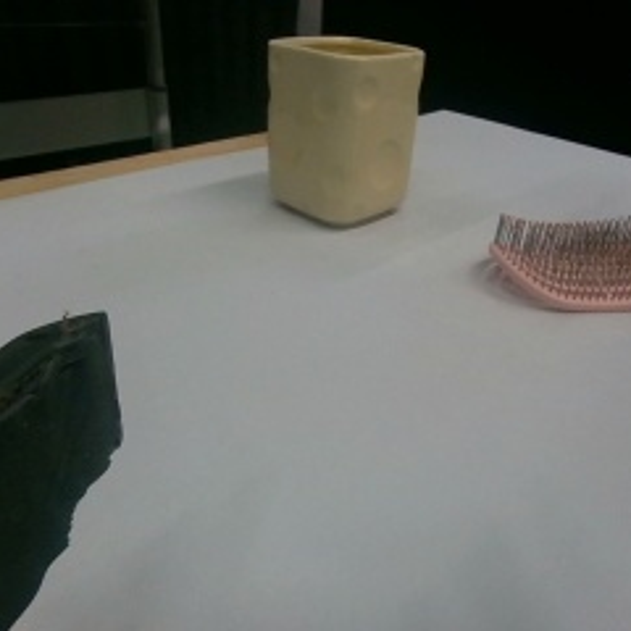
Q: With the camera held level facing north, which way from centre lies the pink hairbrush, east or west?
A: East.
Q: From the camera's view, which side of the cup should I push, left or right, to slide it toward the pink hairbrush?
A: Left.
